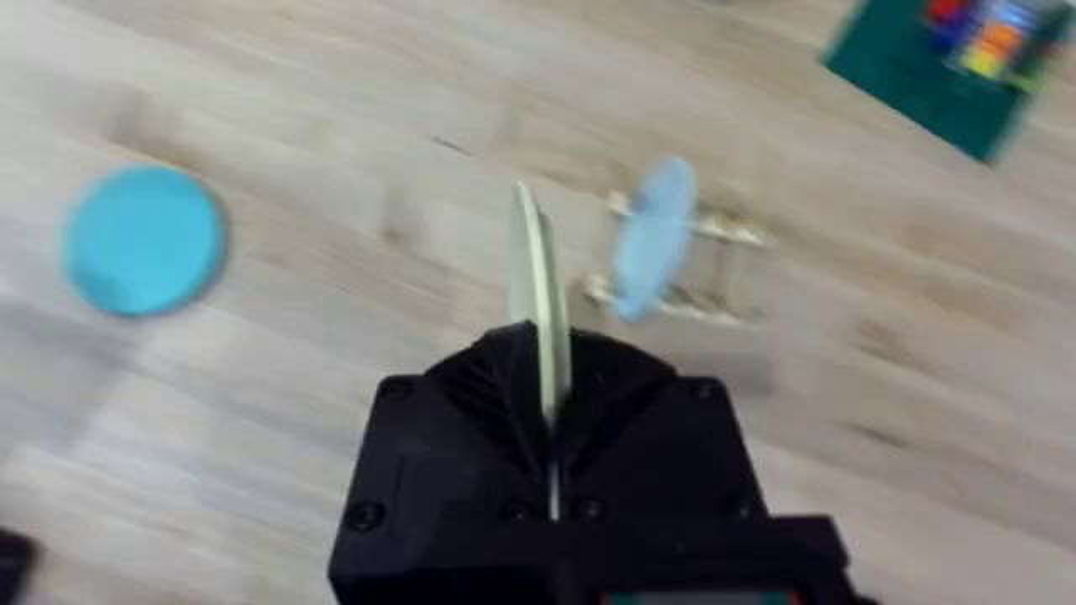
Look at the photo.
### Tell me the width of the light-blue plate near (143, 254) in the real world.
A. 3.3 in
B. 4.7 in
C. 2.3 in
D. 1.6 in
B

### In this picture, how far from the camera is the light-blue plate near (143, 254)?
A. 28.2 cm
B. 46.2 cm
B

